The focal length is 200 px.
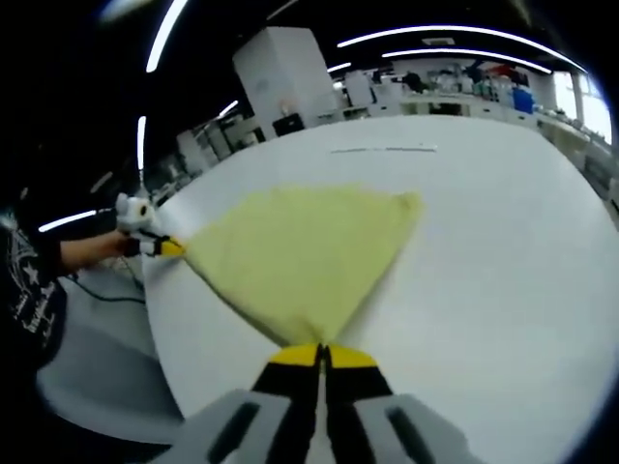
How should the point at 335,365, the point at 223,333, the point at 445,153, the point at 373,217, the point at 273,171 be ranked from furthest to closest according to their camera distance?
the point at 273,171 > the point at 445,153 > the point at 373,217 > the point at 223,333 > the point at 335,365

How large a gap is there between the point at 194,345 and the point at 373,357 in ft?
0.584

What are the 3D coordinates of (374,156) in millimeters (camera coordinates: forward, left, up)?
(383, -118, 189)

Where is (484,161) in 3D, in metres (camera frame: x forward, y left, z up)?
(0.245, -0.289, 0.149)

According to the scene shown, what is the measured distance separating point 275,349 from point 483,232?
0.696ft

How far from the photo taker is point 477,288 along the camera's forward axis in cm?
11.4

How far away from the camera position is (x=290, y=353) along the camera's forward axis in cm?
9.8

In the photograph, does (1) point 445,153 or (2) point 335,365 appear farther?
(1) point 445,153

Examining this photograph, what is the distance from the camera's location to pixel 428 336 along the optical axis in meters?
0.109

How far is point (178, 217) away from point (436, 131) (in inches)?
34.56

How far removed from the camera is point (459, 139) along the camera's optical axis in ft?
1.161

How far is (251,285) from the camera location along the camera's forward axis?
19.7cm

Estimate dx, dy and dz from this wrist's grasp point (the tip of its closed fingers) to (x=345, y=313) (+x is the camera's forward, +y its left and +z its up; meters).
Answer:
(0.010, -0.008, 0.008)

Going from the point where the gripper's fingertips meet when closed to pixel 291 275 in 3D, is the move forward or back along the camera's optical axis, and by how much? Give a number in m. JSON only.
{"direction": "forward", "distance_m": 0.051}

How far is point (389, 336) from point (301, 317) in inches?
2.63

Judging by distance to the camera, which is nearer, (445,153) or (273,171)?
(445,153)

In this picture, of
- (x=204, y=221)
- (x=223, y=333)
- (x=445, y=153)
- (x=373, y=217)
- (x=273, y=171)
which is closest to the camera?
(x=223, y=333)

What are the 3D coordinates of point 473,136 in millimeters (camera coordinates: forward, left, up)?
(357, -404, 287)

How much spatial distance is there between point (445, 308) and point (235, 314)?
0.183 meters

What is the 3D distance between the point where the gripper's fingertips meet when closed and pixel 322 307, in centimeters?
2.2

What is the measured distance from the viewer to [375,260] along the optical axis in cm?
16.8

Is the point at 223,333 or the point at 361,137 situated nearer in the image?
the point at 223,333

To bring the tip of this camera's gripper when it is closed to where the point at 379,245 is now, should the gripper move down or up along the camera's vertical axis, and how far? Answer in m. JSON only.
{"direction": "up", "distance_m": 0.057}

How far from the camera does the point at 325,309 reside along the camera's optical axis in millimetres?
144

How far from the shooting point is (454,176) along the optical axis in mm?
236

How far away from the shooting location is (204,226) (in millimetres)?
400

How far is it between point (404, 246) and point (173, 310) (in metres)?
0.300
